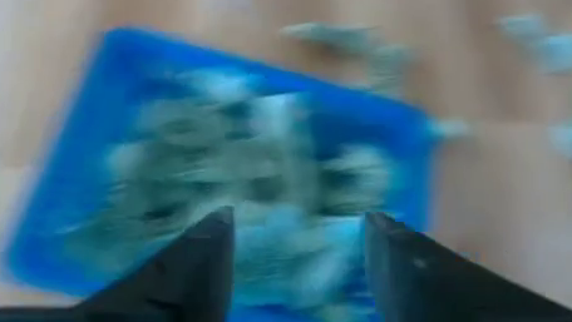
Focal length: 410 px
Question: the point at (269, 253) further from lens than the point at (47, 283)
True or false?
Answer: true

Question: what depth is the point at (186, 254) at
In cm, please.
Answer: 7.8 centimeters

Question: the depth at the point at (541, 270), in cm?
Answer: 23.9 centimeters

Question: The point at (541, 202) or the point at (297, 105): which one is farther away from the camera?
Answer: the point at (541, 202)

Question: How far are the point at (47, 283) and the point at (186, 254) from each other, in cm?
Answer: 9.3 centimeters

